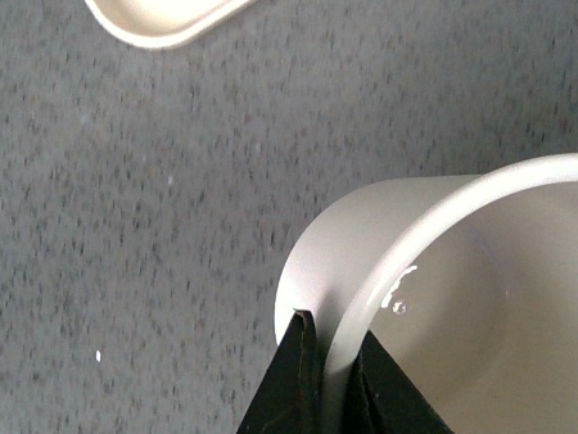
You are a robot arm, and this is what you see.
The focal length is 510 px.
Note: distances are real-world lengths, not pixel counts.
What's the spatial distance between the spot at (x=9, y=206) and the spot at (x=251, y=353)? Roughly is fine.

132 mm

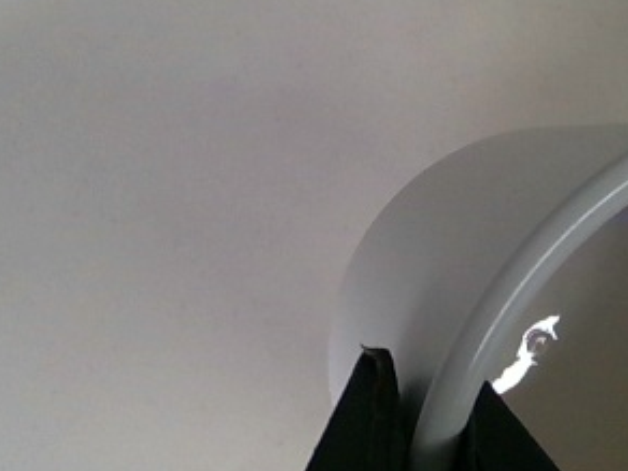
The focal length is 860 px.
What's the spatial distance between the spot at (x=480, y=37) and the spot at (x=416, y=347)? Roughly is fine.

152 mm

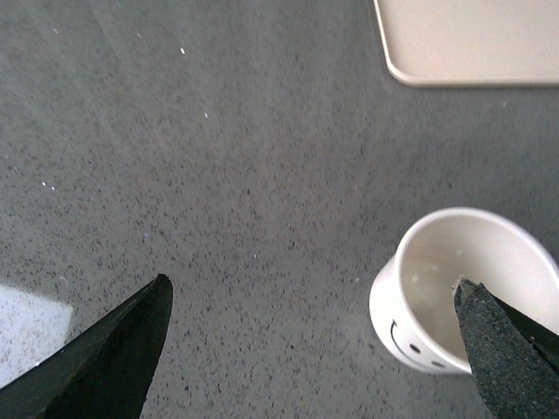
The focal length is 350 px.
What's the spatial distance between the spot at (x=506, y=99) and the spot at (x=468, y=306)? Roughly is fine.

354 mm

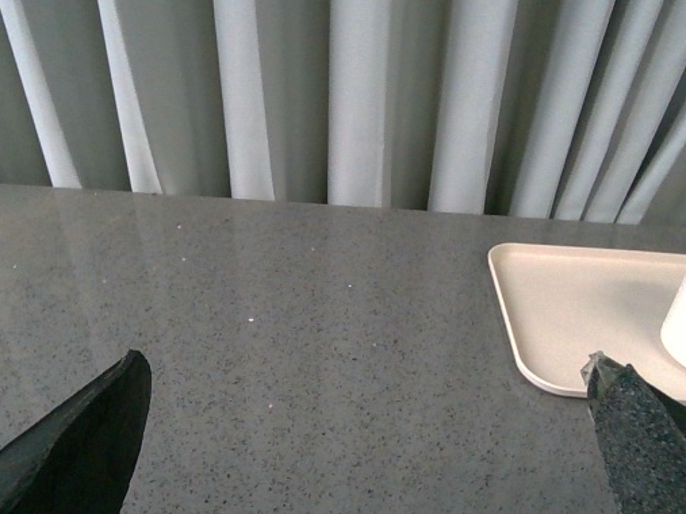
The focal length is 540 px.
What's the spatial distance between the spot at (x=225, y=438) and the spot at (x=164, y=200)? Roughly is fine.

415 mm

